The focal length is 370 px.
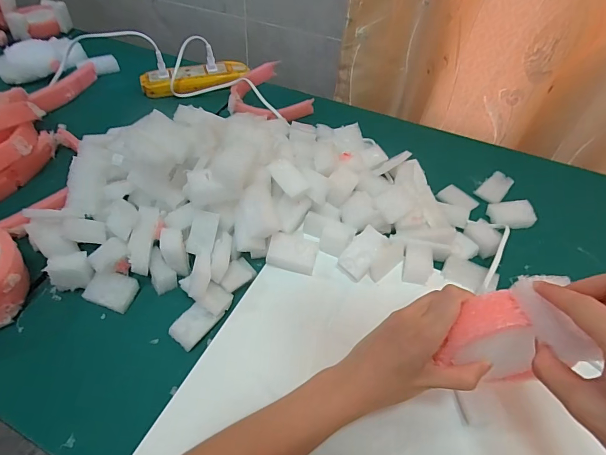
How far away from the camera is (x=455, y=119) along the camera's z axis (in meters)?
0.590

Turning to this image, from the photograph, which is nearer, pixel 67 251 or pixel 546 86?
pixel 67 251

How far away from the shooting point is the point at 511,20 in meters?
0.459

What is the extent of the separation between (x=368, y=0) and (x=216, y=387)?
1.901 ft

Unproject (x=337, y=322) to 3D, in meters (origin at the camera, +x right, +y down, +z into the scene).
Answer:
(0.032, 0.092, 0.364)

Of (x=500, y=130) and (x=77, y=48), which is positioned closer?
(x=500, y=130)

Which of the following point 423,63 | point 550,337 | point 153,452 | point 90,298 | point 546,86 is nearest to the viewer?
point 550,337

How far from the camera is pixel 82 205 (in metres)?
0.385

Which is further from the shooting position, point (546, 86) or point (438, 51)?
point (438, 51)

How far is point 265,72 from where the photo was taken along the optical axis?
2.121 ft

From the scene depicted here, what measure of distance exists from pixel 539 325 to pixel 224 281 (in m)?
0.264

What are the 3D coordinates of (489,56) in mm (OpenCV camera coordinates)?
(240, -221, 503)

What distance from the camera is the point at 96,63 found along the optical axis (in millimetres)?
624

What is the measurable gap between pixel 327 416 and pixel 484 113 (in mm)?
489

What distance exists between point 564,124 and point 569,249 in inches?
9.75

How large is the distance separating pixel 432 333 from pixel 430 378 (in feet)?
0.115

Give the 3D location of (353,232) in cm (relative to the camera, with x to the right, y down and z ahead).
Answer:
(5.4, 0.6, 41.5)

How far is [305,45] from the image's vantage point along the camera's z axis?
733 millimetres

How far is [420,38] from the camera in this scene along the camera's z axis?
61.8 cm

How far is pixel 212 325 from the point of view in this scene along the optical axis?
0.358 meters

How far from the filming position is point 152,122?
36.1 cm

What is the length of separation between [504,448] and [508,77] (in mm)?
439

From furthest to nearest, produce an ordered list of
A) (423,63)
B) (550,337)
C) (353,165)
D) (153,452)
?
(423,63) > (353,165) > (153,452) > (550,337)
